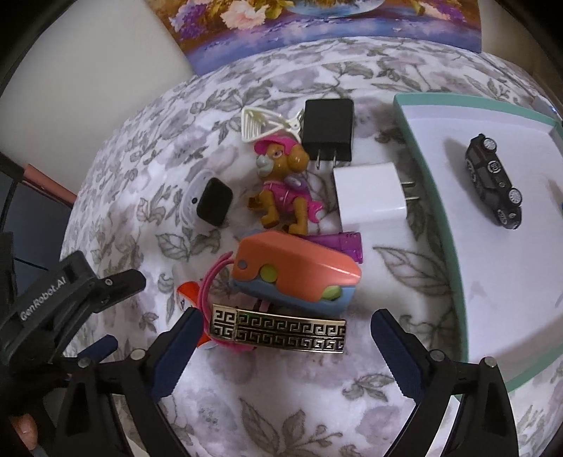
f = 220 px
> Taking depth into account, what's the distance between the spot at pixel (140, 167) and the spot at pixel (430, 257)? Roughly is fine.
39cm
> what depth is the spot at pixel (140, 167) at
Roughly is fine.
28cm
> Tell me which of the spot at pixel (147, 339) and the spot at pixel (309, 117) sits nearer to the lens.
the spot at pixel (309, 117)
> If you measured straight from the spot at pixel (147, 339) to the spot at pixel (309, 117) with a ruler, what would you get? Roughly is fine.
26cm
> Of the spot at pixel (360, 185) and the spot at pixel (364, 127), which has the smaller depth?
the spot at pixel (360, 185)
> depth of the spot at pixel (406, 314)
Roughly is fine.
12cm
> From this vantage point, how far off is the spot at pixel (430, 257)? Roughly is fine.
12cm
